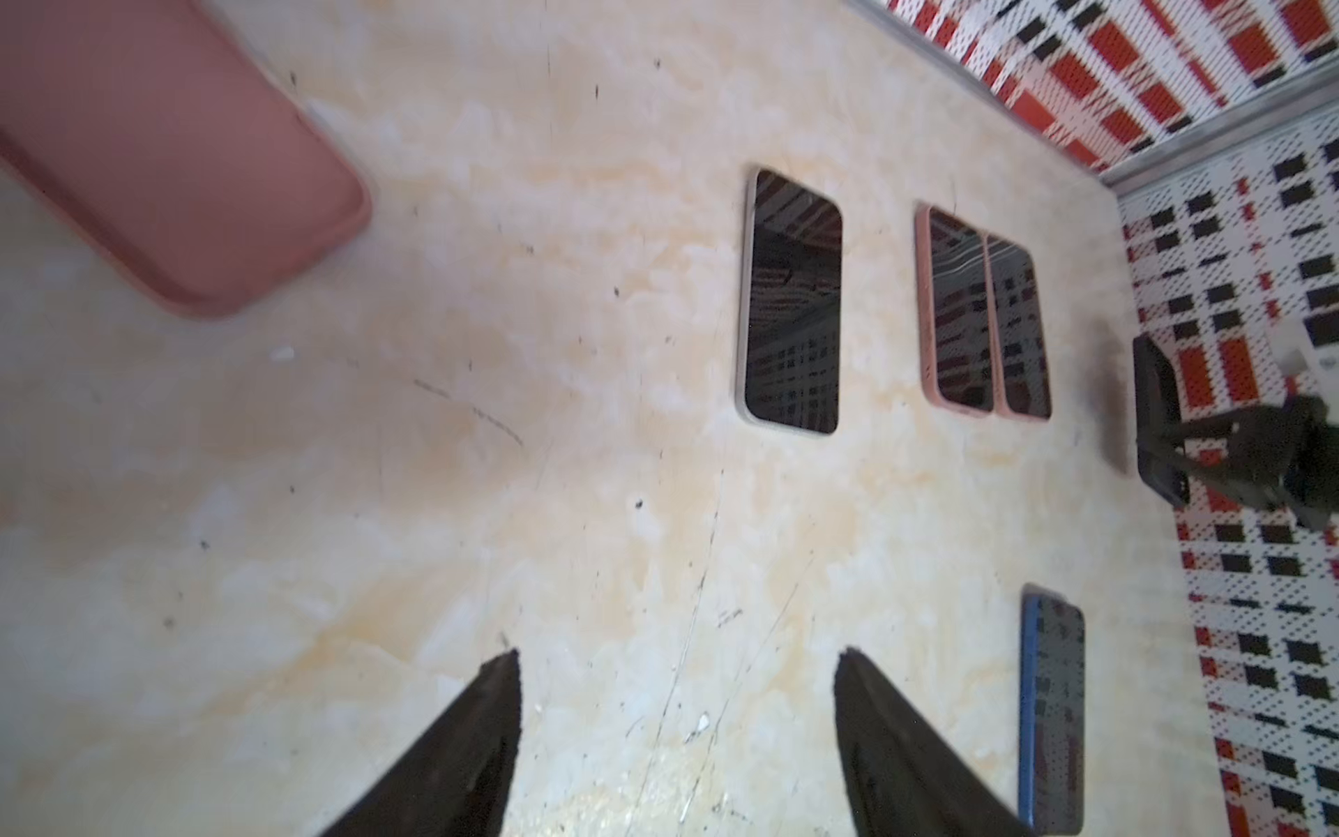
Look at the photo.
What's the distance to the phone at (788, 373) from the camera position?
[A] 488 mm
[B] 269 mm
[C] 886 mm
[B] 269 mm
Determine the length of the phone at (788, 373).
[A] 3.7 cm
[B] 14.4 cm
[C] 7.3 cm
[B] 14.4 cm
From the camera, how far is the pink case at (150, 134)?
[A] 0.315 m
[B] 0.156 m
[B] 0.156 m
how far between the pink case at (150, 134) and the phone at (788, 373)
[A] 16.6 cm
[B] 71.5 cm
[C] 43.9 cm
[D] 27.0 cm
[D] 27.0 cm
